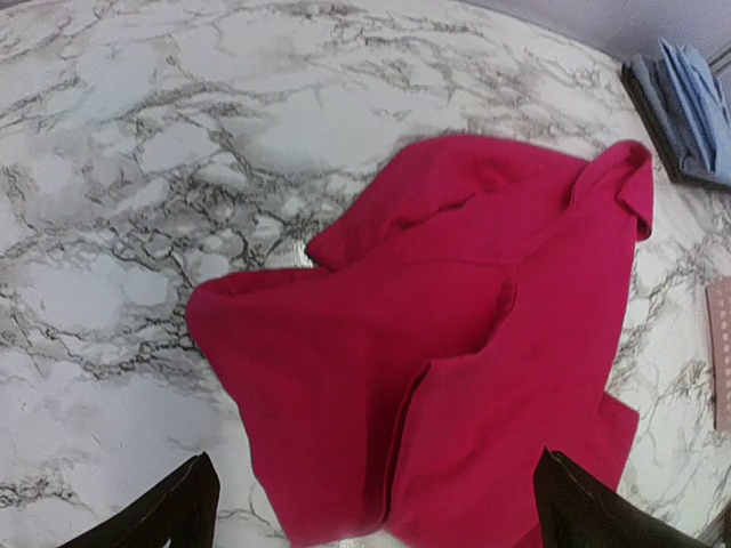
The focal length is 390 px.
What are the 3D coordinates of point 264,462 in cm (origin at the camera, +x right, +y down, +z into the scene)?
(-6.1, 10.2, 19.5)

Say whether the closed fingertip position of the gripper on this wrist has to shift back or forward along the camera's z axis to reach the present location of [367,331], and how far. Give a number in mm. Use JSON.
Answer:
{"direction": "forward", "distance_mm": 93}

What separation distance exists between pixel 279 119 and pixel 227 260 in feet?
0.38

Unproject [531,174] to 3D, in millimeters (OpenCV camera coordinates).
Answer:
(136, -92, 303)

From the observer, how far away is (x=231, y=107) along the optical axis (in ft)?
0.85

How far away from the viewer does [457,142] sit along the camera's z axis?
0.918 feet

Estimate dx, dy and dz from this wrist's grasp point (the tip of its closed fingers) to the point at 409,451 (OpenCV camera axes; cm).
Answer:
(1.8, 3.5, 9.4)

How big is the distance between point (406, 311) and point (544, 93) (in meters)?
0.34

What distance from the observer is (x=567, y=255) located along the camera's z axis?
25.9 cm

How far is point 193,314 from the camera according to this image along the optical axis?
7.68 inches

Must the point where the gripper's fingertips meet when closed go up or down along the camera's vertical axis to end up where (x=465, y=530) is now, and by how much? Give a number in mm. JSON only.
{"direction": "down", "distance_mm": 93}

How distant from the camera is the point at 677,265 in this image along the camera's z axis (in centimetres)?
36.8

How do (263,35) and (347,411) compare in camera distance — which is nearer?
(347,411)

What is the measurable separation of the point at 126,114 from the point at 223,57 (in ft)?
0.31

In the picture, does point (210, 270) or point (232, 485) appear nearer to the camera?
point (232, 485)

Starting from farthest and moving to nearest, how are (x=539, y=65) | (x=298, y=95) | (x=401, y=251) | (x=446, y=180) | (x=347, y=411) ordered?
(x=539, y=65), (x=298, y=95), (x=446, y=180), (x=401, y=251), (x=347, y=411)

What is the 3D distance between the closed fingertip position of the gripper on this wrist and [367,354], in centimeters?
9.4

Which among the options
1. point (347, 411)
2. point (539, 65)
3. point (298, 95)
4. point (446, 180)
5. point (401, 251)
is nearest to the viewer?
point (347, 411)

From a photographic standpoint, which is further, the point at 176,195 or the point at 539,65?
the point at 539,65

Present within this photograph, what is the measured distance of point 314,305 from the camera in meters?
0.18

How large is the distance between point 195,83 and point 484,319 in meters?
0.27

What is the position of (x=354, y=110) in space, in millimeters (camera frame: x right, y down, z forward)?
(-15, -137, 288)

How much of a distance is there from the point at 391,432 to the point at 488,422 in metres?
0.06

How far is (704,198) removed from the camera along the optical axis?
1.472ft

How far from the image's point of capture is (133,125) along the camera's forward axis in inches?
9.15

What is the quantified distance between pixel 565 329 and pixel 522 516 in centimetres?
12.8

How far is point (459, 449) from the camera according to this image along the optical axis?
0.659ft
